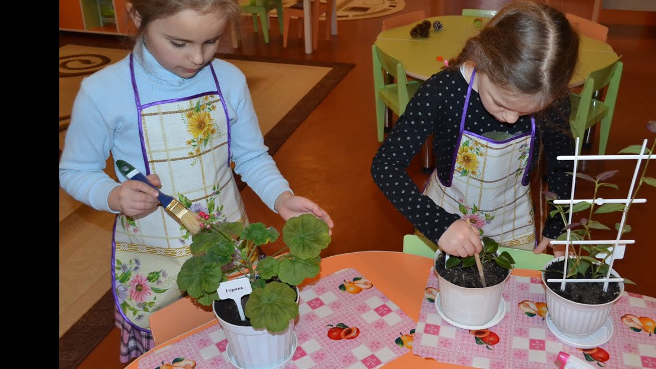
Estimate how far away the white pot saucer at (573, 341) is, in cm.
106.0
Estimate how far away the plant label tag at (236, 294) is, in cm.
93.8
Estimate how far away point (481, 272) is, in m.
1.040
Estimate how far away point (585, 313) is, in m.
1.035
